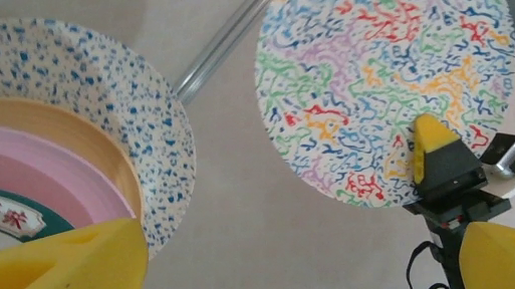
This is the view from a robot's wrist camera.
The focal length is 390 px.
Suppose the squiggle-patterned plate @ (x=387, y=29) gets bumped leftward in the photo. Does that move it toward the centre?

yes

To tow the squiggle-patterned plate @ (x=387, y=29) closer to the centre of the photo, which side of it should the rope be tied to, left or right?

left

